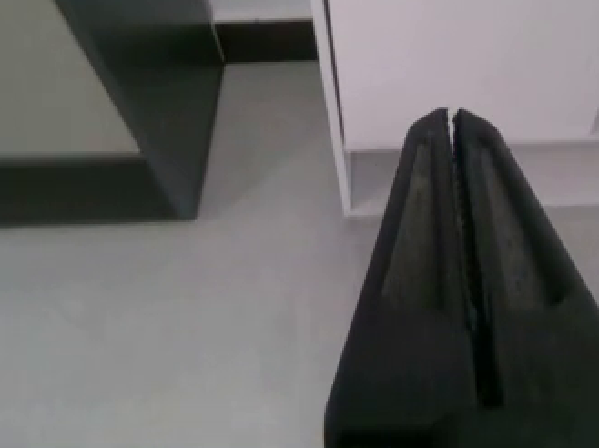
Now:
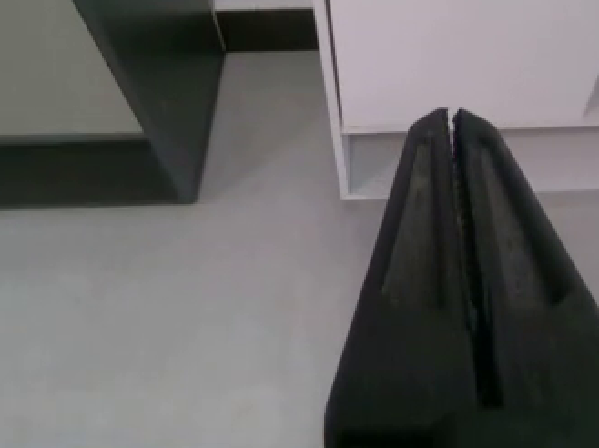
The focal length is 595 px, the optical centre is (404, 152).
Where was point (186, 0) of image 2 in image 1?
[184, 12]
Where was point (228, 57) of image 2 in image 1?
[227, 70]
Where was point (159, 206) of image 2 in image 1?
[157, 224]
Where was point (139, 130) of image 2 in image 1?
[135, 148]
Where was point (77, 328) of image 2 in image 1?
[74, 351]
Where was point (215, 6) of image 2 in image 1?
[214, 18]
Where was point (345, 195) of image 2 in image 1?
[347, 211]
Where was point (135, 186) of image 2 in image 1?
[133, 204]
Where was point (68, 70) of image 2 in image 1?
[62, 89]
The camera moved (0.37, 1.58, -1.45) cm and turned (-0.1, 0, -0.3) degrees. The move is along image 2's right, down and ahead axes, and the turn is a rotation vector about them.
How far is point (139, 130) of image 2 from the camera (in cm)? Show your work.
Match in image 1: (135, 148)
Lens distortion: small
Without the rotation = (135, 148) rotated by (0.1, 0, 0.3) degrees = (135, 146)
Parallax in y = 146 - 130 = 16 px
Pixels from centre = 146 - 152 = -6 px
Depth = (focal length * move down - pixels from centre * move ahead) / parallax = (595 * 1.58 - (-6) * (-1.45)) / 16 = (940.1 - 8.7) / 16 = 931.4 / 16 = 58.2 cm
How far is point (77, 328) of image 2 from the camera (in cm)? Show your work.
Match in image 1: (74, 351)
Lens distortion: small
Without the rotation = (74, 351) rotated by (0.1, 0, 0.3) degrees = (73, 348)
Parallax in y = 348 - 328 = 20 px
Pixels from centre = 348 - 152 = 196 px
Depth = (focal length * move down - pixels from centre * move ahead) / parallax = (595 * 1.58 - 196 * (-1.45)) / 20 = (940.1 - (-284.2)) / 20 = 1224.3 / 20 = 61.2 cm
